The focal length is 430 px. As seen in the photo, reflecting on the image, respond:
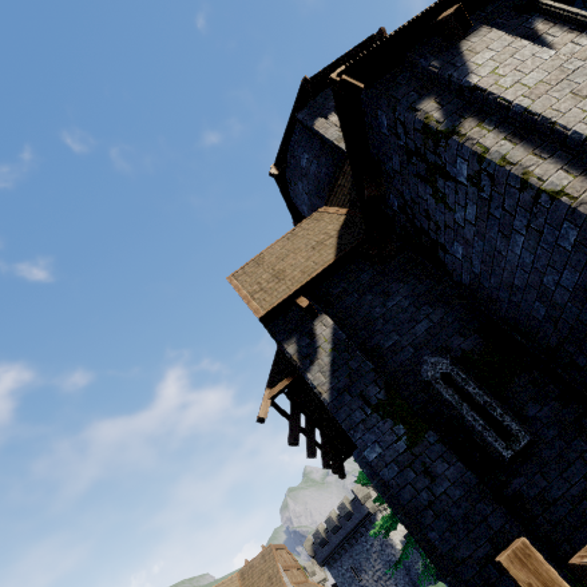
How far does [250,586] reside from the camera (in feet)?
89.5

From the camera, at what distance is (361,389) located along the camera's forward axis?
6630mm

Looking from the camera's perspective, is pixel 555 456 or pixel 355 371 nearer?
pixel 555 456

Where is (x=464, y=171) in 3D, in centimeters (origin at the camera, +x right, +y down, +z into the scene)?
(210, -146, 521)

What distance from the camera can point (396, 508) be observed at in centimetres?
680

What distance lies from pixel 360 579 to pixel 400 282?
48008mm

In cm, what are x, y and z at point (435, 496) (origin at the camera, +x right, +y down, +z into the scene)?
(194, 277, 549)

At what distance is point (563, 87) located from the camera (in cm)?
466

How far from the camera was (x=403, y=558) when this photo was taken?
1721 centimetres

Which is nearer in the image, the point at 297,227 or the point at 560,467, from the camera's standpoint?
the point at 560,467

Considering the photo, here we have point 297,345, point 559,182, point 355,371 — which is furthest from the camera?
point 297,345

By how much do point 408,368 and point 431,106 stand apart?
3.81 meters

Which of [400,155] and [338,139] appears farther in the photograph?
[338,139]

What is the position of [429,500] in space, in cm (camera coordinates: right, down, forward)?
(187, 282, 548)

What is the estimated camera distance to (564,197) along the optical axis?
13.7ft

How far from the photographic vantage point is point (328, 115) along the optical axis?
478 inches

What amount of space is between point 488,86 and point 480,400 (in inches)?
164

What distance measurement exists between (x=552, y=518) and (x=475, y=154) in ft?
15.3

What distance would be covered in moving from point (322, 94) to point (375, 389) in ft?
31.3

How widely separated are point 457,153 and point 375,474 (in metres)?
5.46

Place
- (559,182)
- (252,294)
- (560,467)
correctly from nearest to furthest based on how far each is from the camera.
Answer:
(559,182)
(560,467)
(252,294)

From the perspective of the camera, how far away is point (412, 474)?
5733 millimetres

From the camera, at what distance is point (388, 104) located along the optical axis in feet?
19.1
